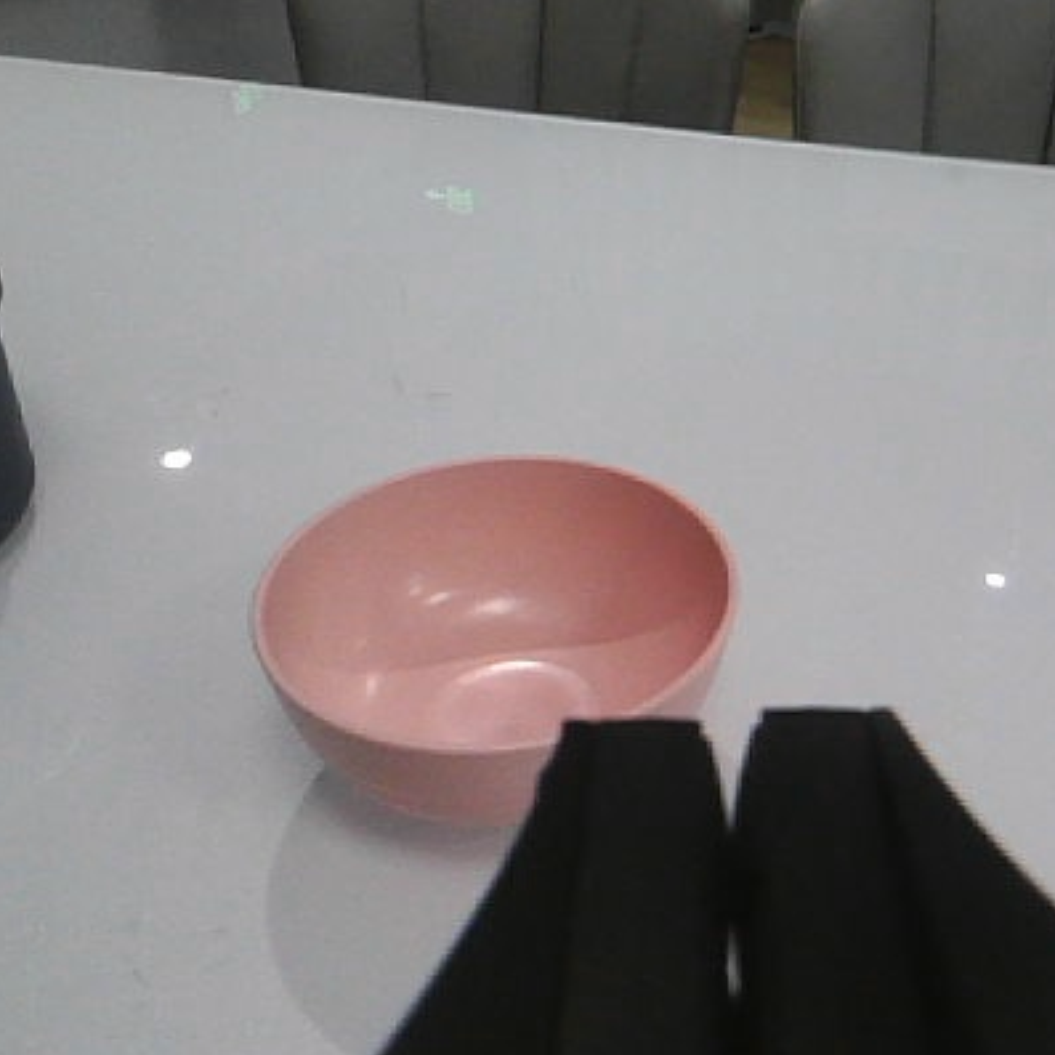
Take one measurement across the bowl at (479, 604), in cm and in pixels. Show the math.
True size ≈ 13.3 cm
Edge pixels: (305, 735), (688, 505)
Size in the image = √((688 − 305)² + (735 − 505)²) = 447 px
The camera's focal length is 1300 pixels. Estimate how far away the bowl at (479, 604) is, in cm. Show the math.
Depth = focal length × true size ÷ size in the image = 1300 × 13.3 ÷ 447 = 38.7 cm
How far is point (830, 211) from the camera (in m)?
0.775
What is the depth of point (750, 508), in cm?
50.8
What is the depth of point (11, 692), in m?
0.410
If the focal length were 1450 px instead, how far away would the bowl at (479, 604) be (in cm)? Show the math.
Depth = focal length × true size ÷ size in the image = 1450 × 13.3 ÷ 447 = 43.1 cm
